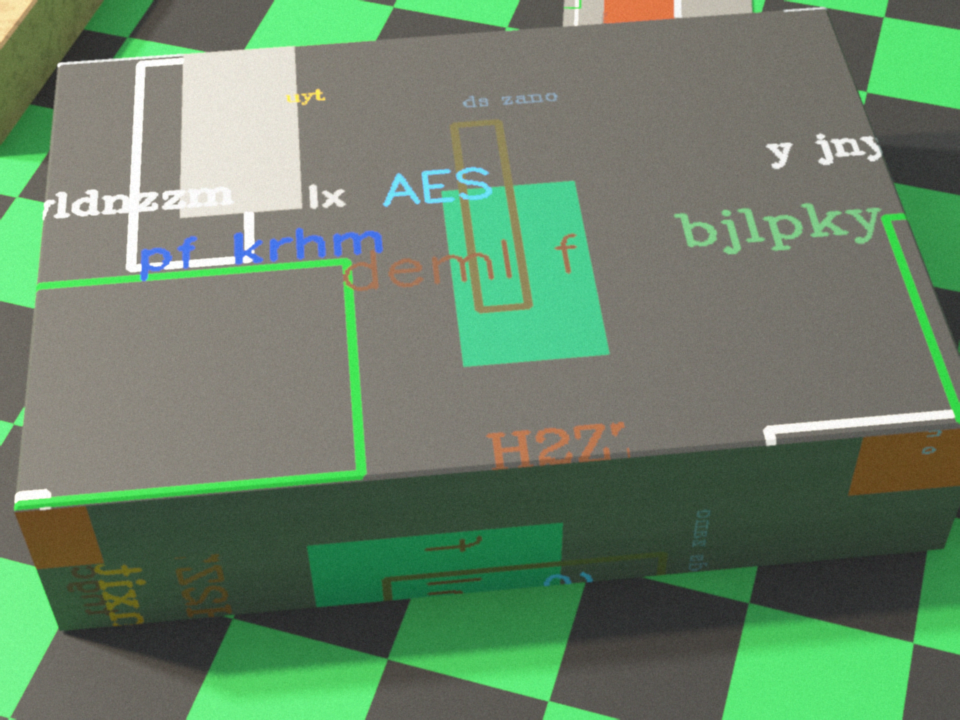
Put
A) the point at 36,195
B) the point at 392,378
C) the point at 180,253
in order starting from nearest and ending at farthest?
1. the point at 392,378
2. the point at 180,253
3. the point at 36,195

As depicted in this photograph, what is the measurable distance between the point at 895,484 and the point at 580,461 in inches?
2.64

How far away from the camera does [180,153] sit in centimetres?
37.8

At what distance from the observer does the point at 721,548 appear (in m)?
0.35

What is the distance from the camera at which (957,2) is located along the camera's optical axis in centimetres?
48.2

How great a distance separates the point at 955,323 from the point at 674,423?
10.9 centimetres

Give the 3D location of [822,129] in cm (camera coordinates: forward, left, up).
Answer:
(38.1, -7.8, 5.3)

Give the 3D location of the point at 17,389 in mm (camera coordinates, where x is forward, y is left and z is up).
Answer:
(391, 108, -7)

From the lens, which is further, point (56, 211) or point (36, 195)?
point (36, 195)

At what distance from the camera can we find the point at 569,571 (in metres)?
0.35

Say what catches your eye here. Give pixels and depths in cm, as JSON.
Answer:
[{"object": "box", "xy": [474, 321], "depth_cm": 34.4}]

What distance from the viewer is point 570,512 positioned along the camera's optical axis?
1.093 feet

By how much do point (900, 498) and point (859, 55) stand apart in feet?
0.56

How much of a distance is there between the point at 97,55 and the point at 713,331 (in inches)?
8.58

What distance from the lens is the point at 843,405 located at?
1.077 ft

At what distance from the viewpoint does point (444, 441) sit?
0.32 meters

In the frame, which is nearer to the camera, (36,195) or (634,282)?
(634,282)

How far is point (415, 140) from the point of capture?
380mm
